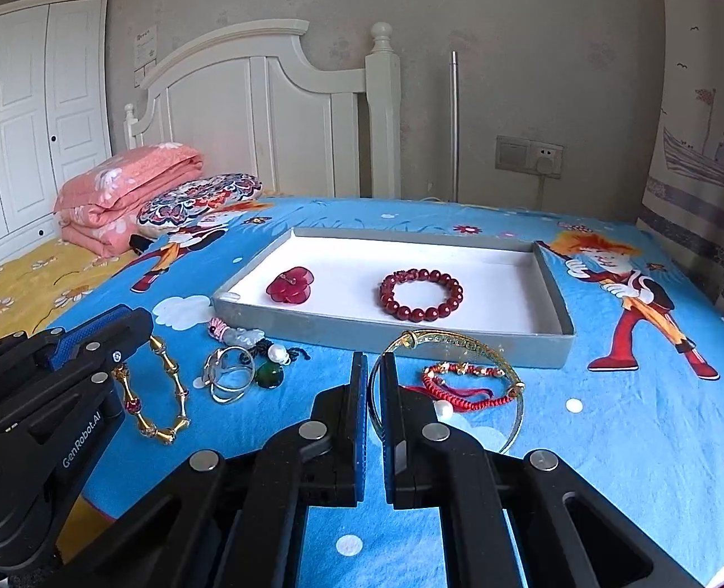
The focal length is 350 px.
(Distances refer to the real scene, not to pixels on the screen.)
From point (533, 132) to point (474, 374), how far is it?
0.741m

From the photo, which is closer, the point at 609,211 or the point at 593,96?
the point at 593,96

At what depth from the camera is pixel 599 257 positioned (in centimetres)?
37.3

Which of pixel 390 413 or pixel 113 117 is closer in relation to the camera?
pixel 390 413

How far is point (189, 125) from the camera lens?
1.167 metres

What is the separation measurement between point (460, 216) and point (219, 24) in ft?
4.037

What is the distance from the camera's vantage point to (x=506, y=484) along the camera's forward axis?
6.6cm

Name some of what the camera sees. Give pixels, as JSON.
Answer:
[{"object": "gold bangle", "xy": [454, 339]}]

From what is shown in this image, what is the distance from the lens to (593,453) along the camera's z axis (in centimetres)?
15.7

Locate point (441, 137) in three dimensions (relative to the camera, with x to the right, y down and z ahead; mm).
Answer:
(207, -411, 824)

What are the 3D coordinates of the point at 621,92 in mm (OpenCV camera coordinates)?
(619, -474, 539)

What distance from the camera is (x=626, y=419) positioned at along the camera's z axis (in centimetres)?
17.0

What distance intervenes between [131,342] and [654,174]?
76.6 cm

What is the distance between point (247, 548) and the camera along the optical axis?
1.76 inches

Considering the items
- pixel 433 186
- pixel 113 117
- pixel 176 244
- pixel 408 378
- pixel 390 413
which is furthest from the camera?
pixel 113 117

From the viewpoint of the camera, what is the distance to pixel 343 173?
3.146ft

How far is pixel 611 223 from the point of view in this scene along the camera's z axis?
0.494 m

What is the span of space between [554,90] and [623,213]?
14.00 inches
